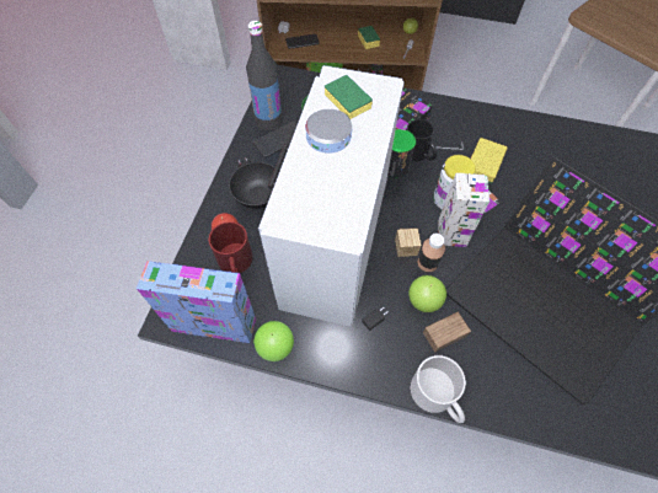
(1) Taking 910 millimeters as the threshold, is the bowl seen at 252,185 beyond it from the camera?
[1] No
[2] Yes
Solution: [2] Yes
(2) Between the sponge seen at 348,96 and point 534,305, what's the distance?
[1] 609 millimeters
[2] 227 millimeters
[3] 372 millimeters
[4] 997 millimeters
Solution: [1] 609 millimeters
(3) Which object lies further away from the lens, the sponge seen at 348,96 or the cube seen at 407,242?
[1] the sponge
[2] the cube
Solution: [2] the cube
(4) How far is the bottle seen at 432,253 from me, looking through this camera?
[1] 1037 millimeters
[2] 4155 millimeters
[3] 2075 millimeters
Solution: [1] 1037 millimeters
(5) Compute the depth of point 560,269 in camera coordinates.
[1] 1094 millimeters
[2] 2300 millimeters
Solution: [1] 1094 millimeters
